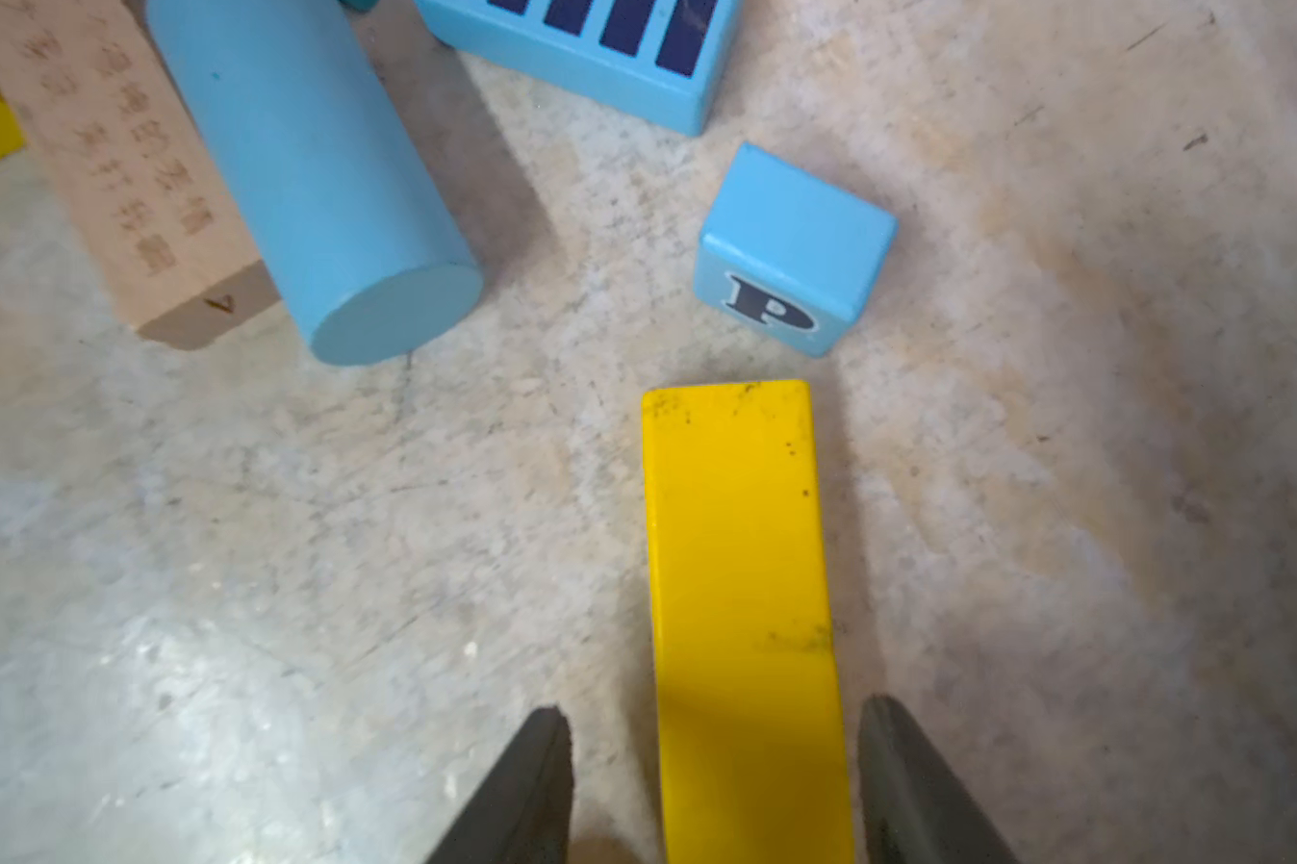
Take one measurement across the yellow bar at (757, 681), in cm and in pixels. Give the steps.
True size ~ 3.0 cm
Edges: (657, 687), (836, 677)
Size in the image = sqrt((836 - 657)**2 + (687 - 677)**2) = 179 px
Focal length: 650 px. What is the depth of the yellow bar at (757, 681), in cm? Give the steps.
Depth = focal length * true size / size in the image = 650 * 3.0 / 179 = 10.9 cm
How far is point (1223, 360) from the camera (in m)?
0.136
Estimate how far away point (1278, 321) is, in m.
0.138
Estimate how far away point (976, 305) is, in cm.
13.4
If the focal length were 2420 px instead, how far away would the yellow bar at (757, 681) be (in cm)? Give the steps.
Depth = focal length * true size / size in the image = 2420 * 3.0 / 179 = 40.6 cm
